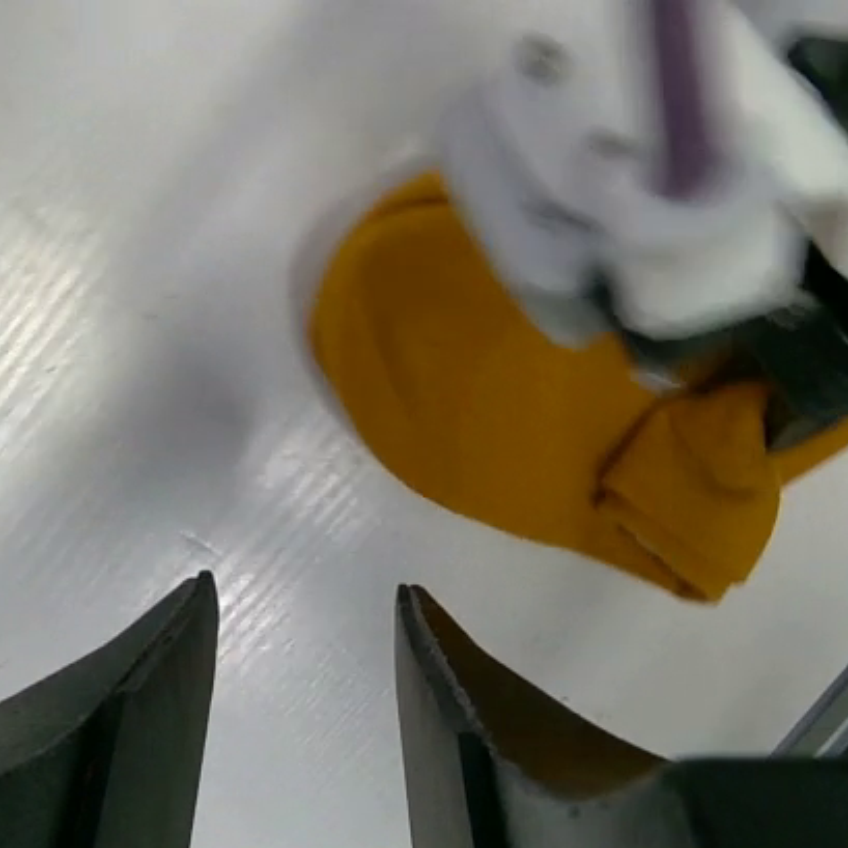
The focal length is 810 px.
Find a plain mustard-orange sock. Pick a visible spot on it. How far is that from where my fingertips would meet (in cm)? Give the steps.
Where the fingertips would meet: at (304, 599), depth ≈ 14.9 cm
Plain mustard-orange sock: at (535, 436), depth ≈ 24.5 cm
Forward = object depth − fingertip depth = 24.5 − 14.9 = 9.6 cm
Right of the fingertips ≈ 6.6 cm
Down from the fingertips ≈ -3.8 cm
Total distance = √(forward² + right² + down²) = √(9.6² + 6.6² + (-3.8)²) = 12.3 cm
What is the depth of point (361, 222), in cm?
22.6
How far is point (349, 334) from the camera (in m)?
0.229
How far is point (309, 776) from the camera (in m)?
0.265
